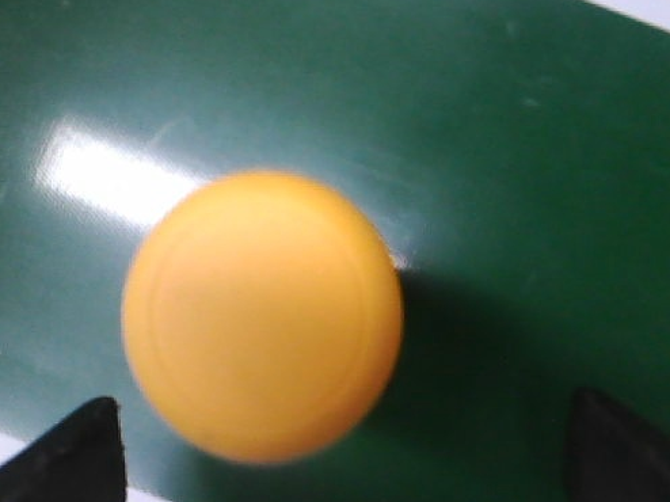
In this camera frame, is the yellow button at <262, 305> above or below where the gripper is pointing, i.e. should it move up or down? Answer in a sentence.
For the jaws to point directly at the yellow button at <262, 305>, the camera frame direction is up.
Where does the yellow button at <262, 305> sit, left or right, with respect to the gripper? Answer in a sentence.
To grasp the yellow button at <262, 305>, the jaws have to slide left.
